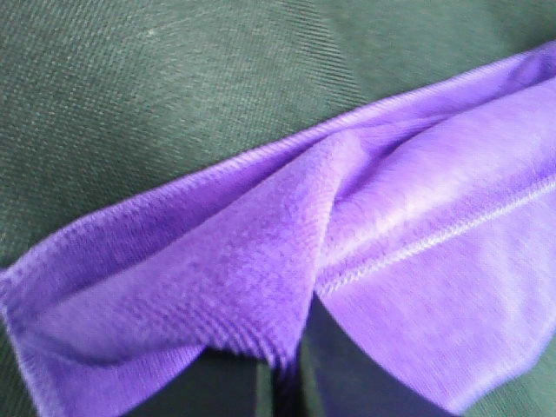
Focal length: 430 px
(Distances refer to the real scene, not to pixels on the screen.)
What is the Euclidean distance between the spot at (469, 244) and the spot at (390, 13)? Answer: Roughly 112 mm.
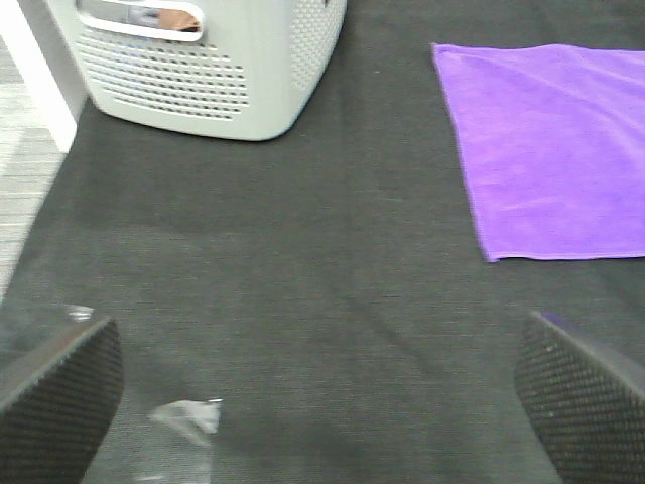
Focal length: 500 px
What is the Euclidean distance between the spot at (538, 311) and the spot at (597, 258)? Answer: Roughly 81 mm.
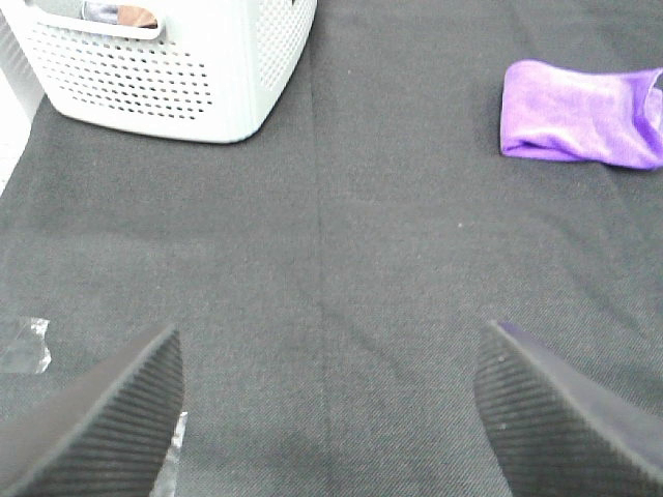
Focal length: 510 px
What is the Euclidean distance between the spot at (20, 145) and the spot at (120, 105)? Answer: Roughly 118 mm.
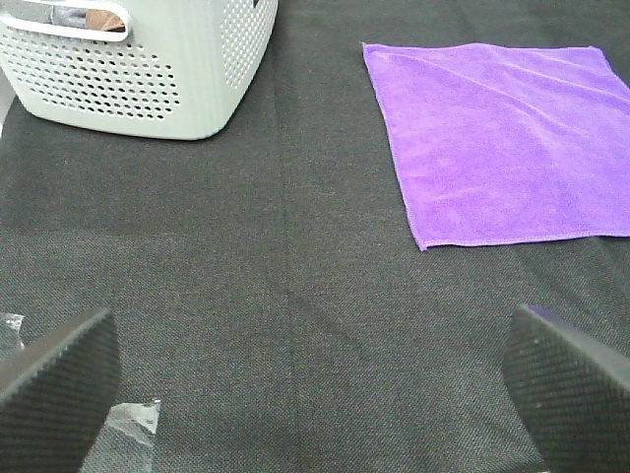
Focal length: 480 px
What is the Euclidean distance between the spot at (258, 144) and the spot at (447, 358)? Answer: Roughly 284 mm.
